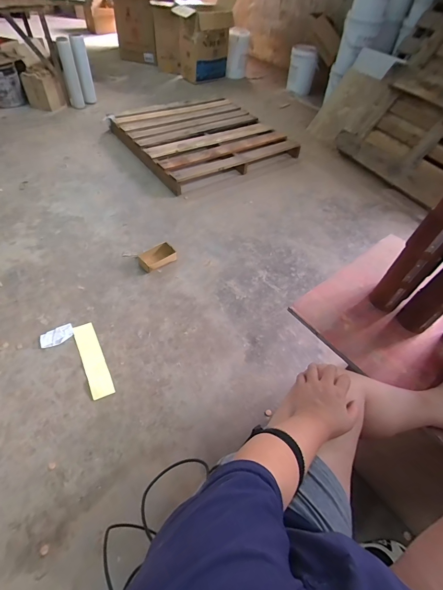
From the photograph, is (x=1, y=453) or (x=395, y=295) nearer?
(x=395, y=295)

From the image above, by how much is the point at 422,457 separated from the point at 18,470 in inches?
44.41

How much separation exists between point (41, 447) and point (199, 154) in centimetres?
180.6

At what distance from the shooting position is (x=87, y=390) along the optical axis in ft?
3.52

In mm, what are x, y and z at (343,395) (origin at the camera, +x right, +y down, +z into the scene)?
(188, 154, 461)

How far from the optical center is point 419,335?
32.04 inches

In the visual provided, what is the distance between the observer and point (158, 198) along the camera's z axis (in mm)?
1793

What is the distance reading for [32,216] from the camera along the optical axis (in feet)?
5.30

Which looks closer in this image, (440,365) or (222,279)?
(440,365)

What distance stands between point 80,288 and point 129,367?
0.46 metres

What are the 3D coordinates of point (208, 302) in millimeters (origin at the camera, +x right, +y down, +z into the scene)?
(-57, 34, 1352)

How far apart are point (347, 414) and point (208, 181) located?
5.640ft

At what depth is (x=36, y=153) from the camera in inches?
77.55

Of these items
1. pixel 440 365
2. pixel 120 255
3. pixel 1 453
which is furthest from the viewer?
pixel 120 255

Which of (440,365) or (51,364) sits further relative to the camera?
(51,364)

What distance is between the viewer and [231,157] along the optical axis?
79.46 inches

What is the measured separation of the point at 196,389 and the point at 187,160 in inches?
57.73

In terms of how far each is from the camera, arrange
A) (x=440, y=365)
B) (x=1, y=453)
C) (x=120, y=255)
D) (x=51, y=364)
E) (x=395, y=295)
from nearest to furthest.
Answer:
(x=440, y=365) < (x=395, y=295) < (x=1, y=453) < (x=51, y=364) < (x=120, y=255)

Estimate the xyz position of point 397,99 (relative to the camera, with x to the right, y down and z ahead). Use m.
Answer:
(1.171, -1.301, 1.992)

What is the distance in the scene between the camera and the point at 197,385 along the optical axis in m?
1.11

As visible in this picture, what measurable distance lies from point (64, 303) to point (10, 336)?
0.23 metres

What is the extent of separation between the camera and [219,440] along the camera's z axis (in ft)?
3.28

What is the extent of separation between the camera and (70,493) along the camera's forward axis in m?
0.88
